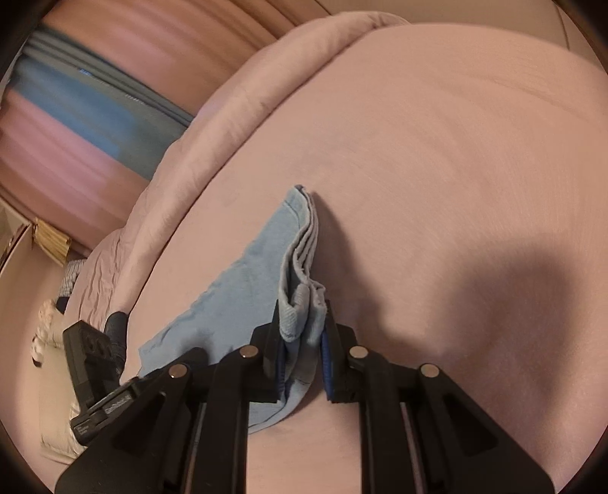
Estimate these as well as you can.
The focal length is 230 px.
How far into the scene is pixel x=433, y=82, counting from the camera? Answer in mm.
186 mm

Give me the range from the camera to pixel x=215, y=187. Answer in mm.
514 mm

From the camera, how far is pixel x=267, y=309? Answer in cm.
20 cm

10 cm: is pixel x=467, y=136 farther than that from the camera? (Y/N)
Y

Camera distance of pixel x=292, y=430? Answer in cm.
14 cm

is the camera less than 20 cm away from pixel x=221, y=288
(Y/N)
N

